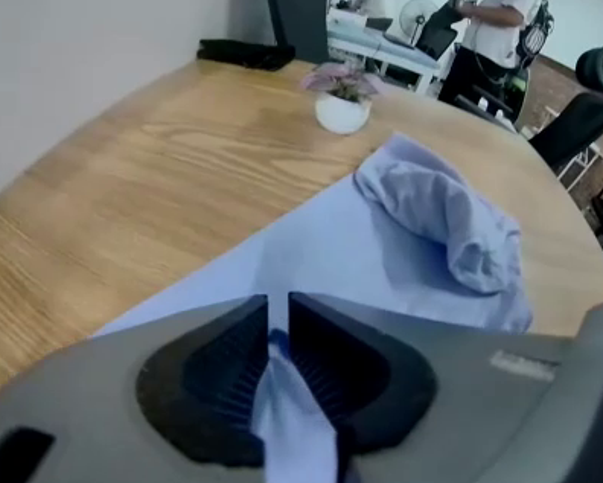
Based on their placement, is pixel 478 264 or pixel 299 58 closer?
pixel 478 264

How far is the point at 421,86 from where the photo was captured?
37.40 inches

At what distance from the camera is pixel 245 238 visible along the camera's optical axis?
0.485ft

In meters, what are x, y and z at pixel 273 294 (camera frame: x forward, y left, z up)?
(0.128, 0.015, -0.030)

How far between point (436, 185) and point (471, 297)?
0.282 feet

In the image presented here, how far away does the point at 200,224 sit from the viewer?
14.5cm

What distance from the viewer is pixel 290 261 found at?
142 mm

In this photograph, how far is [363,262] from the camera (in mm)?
155

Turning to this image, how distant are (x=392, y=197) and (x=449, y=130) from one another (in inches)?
10.39

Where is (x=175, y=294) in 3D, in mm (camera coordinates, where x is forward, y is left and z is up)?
(115, 66, -31)

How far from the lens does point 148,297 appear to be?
113 millimetres

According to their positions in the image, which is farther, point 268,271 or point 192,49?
point 192,49

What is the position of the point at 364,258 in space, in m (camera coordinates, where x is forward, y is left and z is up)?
(0.157, -0.042, -0.012)

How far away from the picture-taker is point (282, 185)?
0.180 metres

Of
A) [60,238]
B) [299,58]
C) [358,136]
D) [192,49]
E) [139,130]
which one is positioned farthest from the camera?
[299,58]

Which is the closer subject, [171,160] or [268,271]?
[268,271]

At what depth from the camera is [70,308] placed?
0.311 feet

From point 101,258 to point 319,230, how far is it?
0.474 feet

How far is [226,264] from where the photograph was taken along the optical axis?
5.19 inches

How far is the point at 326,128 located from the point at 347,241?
0.493ft

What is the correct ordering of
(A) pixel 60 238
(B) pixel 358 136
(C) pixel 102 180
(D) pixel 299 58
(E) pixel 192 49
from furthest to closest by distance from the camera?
1. (D) pixel 299 58
2. (E) pixel 192 49
3. (B) pixel 358 136
4. (C) pixel 102 180
5. (A) pixel 60 238

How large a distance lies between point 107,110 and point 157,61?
0.121m

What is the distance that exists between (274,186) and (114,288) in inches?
5.19
